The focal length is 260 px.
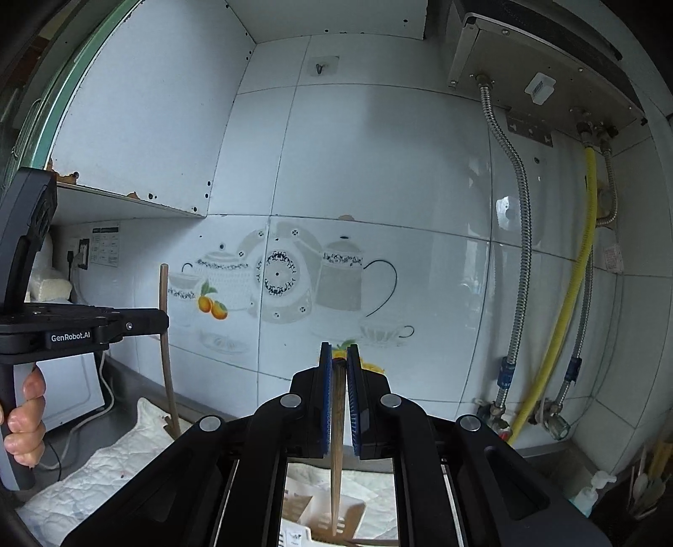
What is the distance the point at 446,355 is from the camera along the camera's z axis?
346mm

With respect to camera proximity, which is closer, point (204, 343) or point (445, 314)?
point (445, 314)

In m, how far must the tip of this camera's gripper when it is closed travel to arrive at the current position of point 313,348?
0.258

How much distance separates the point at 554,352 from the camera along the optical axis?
26.9 cm

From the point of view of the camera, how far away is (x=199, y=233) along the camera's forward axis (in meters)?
0.399

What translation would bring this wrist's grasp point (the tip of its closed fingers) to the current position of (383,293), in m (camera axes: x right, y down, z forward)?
(0.066, -0.027, 0.227)

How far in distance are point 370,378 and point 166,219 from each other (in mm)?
491

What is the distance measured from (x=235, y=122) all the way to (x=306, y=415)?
1.591 ft

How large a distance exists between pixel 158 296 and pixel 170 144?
29.4cm

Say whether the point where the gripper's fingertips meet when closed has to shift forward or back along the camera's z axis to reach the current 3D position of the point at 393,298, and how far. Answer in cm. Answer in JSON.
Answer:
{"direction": "forward", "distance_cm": 22.5}

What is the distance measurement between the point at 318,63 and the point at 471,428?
538 millimetres

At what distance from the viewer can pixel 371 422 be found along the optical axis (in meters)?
0.074

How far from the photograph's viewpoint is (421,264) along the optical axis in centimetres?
34.5

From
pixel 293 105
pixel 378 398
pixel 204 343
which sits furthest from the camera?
pixel 204 343

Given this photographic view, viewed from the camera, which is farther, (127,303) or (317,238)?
(127,303)

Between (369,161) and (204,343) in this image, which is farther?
(204,343)

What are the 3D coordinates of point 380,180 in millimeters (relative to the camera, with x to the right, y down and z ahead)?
(65, -152, 346)

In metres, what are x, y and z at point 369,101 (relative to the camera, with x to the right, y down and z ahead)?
(0.055, -0.298, 0.338)

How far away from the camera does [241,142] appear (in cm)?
37.7

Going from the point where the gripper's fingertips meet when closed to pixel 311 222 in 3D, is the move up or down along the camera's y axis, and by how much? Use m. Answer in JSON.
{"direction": "up", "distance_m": 0.129}

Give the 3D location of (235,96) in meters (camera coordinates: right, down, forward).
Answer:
(-0.193, -0.368, 0.374)

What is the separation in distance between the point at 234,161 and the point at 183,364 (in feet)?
1.275

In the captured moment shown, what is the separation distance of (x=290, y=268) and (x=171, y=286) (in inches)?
9.75

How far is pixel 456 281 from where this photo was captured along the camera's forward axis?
0.338 meters

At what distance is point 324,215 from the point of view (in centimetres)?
36.3

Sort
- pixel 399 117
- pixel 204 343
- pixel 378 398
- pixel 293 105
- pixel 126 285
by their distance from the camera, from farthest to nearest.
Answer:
1. pixel 126 285
2. pixel 204 343
3. pixel 293 105
4. pixel 399 117
5. pixel 378 398

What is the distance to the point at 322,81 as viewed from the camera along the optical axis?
34.7cm
